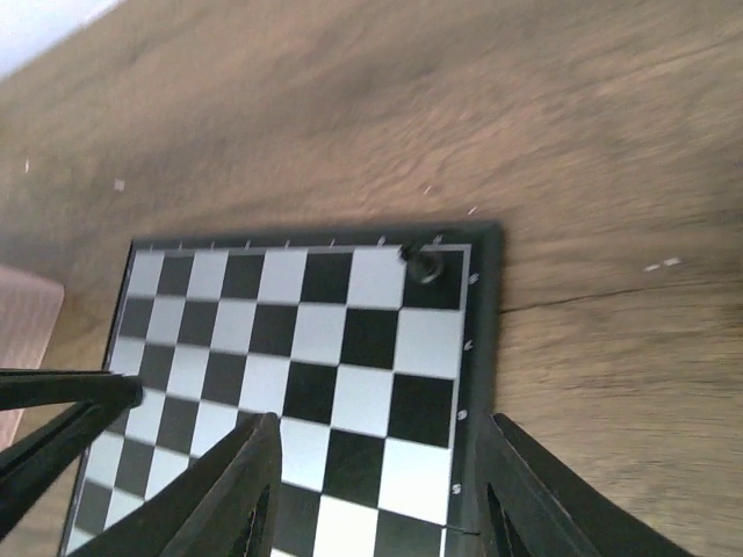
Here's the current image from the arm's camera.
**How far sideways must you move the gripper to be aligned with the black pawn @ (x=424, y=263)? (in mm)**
Probably 23 millimetres to the right.

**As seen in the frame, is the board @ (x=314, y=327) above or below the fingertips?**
The board @ (x=314, y=327) appears above the fingertips in the frame.

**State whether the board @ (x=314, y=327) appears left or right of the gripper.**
For the board @ (x=314, y=327), it's left.

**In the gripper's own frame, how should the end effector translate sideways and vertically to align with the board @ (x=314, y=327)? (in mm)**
You'd move 34 millimetres to the left and 60 millimetres down.

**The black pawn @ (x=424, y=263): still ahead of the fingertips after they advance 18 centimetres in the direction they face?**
No.

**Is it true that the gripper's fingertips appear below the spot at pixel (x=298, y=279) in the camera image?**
Yes.

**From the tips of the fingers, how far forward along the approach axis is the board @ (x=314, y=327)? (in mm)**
Roughly 144 millimetres.

